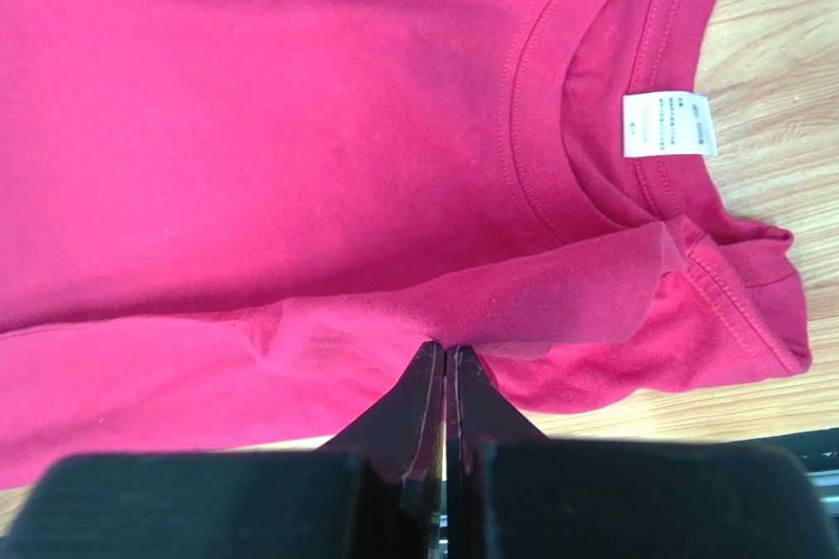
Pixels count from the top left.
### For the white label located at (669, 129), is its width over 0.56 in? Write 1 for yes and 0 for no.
1

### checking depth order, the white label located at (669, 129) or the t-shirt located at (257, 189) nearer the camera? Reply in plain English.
The nearer to the camera, of the white label located at (669, 129) and the t-shirt located at (257, 189), is the white label.

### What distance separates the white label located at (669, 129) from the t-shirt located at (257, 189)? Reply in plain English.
Measured in 3D, the distance from the white label located at (669, 129) to the t-shirt located at (257, 189) is 19.1 cm.

